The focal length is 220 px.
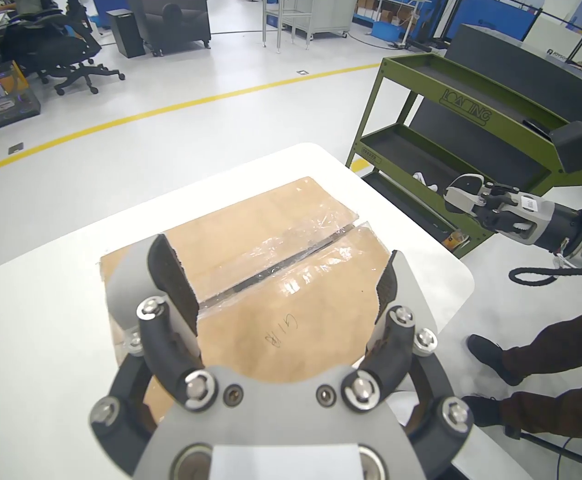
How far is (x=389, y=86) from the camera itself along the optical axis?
262.3 cm

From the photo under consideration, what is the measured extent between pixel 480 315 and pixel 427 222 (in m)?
0.55

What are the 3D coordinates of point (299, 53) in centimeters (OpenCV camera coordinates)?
(12.6, -258.6, 294.2)

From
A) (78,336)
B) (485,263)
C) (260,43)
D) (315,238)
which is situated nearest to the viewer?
(315,238)

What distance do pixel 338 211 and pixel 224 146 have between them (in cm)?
156.8

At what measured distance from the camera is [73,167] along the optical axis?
52.36 inches

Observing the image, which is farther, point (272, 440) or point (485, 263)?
point (485, 263)

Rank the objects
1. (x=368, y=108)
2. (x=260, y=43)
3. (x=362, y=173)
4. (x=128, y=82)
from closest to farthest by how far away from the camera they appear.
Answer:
1. (x=368, y=108)
2. (x=362, y=173)
3. (x=128, y=82)
4. (x=260, y=43)

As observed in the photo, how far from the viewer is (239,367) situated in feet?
0.65

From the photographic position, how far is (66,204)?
116.8cm

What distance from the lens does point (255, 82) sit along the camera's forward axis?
7.478ft

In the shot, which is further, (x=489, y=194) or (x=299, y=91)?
(x=299, y=91)

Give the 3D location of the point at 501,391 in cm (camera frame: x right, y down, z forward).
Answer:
(93.2, 66.9, 89.8)

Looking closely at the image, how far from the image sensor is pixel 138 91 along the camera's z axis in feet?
6.38

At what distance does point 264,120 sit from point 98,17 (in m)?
3.77

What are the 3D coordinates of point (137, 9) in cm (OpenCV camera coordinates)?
(-171.5, -258.0, 212.1)

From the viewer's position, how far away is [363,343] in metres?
0.23

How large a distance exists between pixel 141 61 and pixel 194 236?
3371 millimetres

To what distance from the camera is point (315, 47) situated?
3.15 metres

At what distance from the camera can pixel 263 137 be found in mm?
1740

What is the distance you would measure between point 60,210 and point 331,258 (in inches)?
64.73

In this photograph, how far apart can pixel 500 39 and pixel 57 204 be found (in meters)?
2.40
